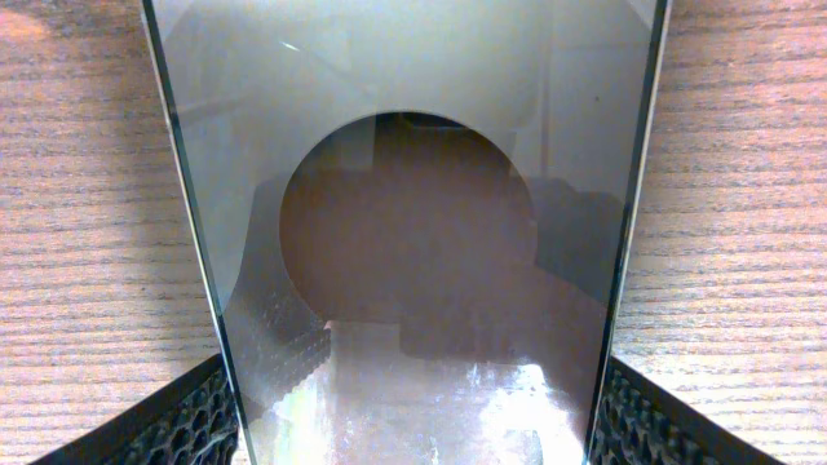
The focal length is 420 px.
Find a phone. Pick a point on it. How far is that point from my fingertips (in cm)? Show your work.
Where the fingertips would meet: at (412, 381), depth ≈ 9.5 cm
Phone: at (408, 134), depth ≈ 7.5 cm
Ahead = object depth − fingertip depth = 7.5 − 9.5 = -2.0 cm
Right of the fingertips ≈ 0.0 cm
Down from the fingertips ≈ -5.1 cm
Straight-line distance = √(ahead² + right² + down²) = √((-2.0)² + 0.0² + (-5.1)²) = 5.5 cm
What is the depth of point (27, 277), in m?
0.089
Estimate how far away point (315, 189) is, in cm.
7.8
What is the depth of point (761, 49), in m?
0.071
